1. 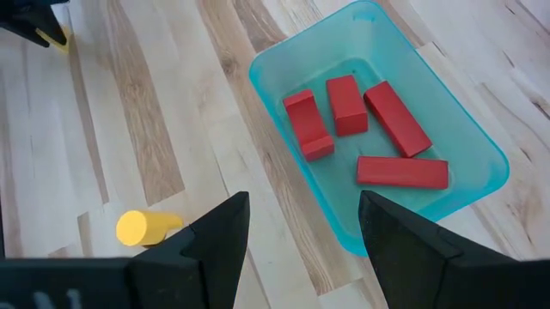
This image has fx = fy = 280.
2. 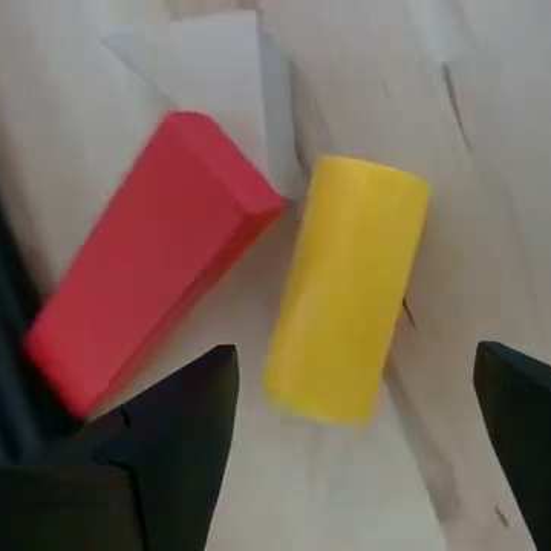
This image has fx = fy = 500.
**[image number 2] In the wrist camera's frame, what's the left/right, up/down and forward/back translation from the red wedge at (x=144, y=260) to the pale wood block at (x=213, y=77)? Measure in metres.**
right: 0.016 m; up: 0.042 m; back: 0.002 m

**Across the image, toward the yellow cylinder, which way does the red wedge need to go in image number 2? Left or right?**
right

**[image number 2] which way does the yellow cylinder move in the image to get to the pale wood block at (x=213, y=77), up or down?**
up

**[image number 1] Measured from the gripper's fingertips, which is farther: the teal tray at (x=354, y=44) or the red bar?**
the teal tray

